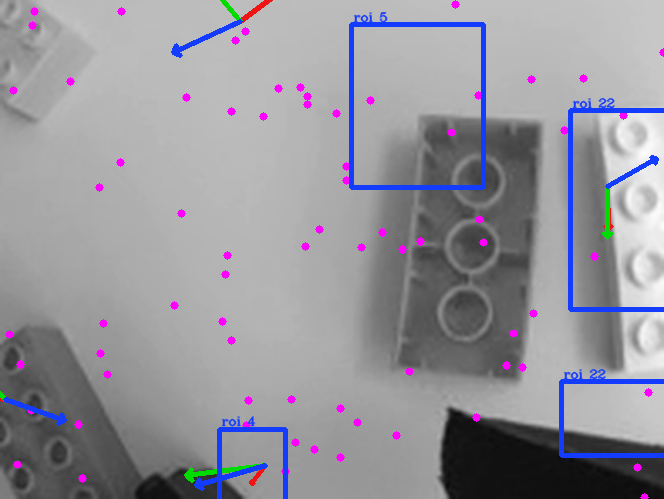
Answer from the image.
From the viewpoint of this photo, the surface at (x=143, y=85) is 9.3 in away.
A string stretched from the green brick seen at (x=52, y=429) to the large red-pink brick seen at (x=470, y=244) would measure 4.9 in.
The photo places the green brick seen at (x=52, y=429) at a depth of 8.0 in.
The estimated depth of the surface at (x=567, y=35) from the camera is 8.0 in.
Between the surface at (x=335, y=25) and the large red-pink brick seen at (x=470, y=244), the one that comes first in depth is the large red-pink brick seen at (x=470, y=244).
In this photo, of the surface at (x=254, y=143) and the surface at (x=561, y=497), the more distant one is the surface at (x=254, y=143).
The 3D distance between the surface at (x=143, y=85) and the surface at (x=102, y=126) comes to 0.7 in.
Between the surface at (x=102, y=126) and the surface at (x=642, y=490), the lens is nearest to the surface at (x=642, y=490).
